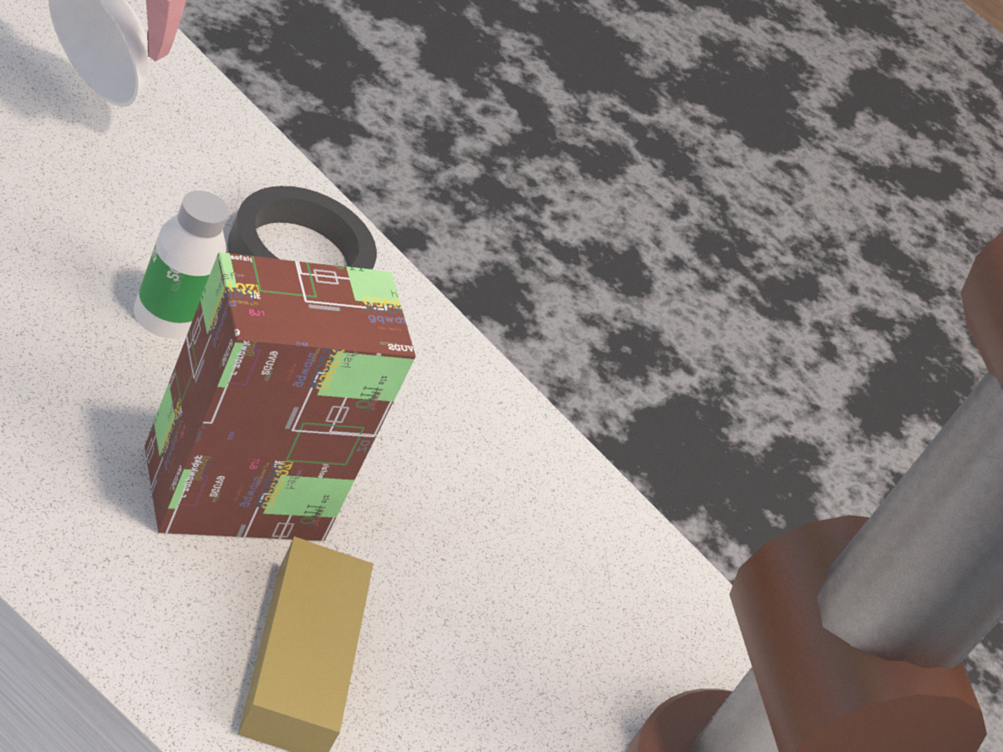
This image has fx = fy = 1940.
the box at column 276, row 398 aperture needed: 0.12 m.
